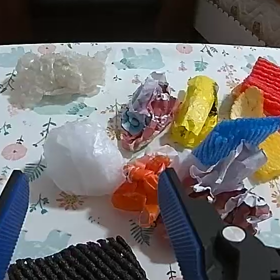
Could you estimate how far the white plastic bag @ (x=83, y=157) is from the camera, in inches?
approx. 8.4in
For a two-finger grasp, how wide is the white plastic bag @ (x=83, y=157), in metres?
approx. 0.055m
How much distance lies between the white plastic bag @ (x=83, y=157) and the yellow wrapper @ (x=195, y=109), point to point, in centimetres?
approx. 13.1cm
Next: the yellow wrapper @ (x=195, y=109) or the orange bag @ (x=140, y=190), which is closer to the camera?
the orange bag
